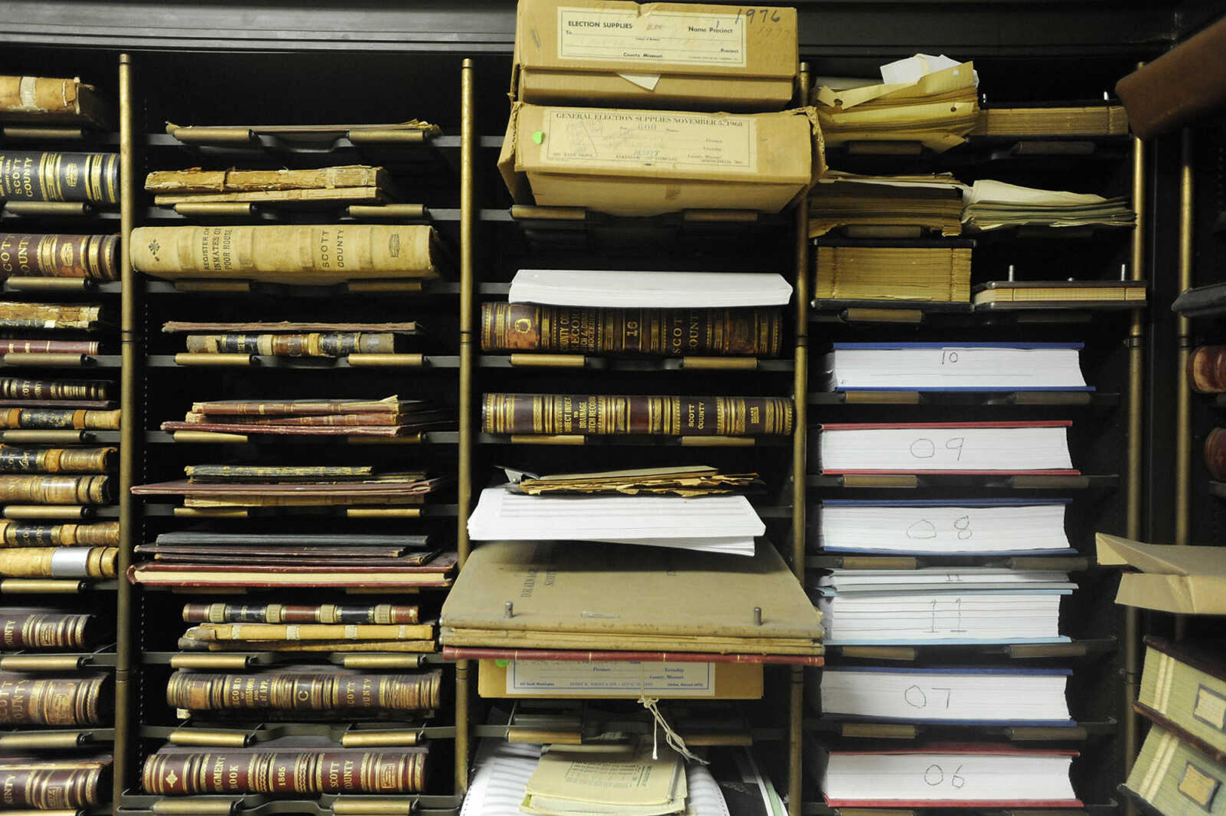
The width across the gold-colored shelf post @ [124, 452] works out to 0.021 m.
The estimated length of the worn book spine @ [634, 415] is 0.457 m.
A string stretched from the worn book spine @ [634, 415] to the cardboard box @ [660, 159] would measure 0.365 m.
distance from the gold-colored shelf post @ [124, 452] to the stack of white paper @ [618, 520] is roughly 0.768 m
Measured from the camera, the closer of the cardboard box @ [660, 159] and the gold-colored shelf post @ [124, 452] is the cardboard box.
